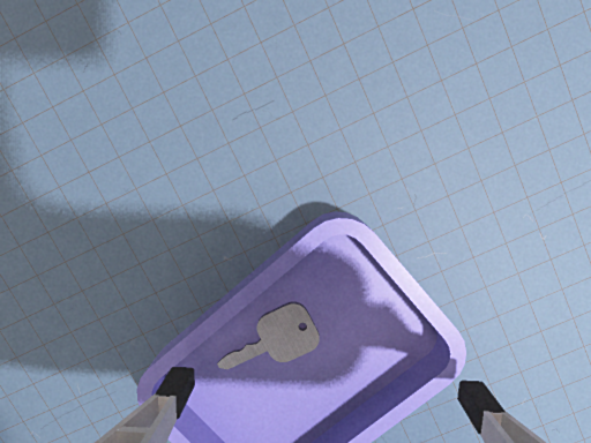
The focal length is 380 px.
A straight line from point (x=333, y=96) to the tray located at (x=349, y=361) would be 12.0 centimetres long.
The estimated depth of the key located at (x=278, y=336) from the camera is 17.2 centimetres.
The distance between the camera and the tray located at (x=349, y=361) comes out to 17.7 centimetres.
Point (x=111, y=237) lies at roughly 17.2 centimetres from the camera.
Measured point to point, the key located at (x=278, y=336) and point (x=240, y=44) are 12.8 centimetres apart.
From the viewpoint of this photo, point (x=470, y=260) is 17.1 centimetres away.
From the look of it, point (x=390, y=363) is 17.7 centimetres from the camera.
Seen from the camera, point (x=333, y=96) lies at a depth of 16.0 centimetres.
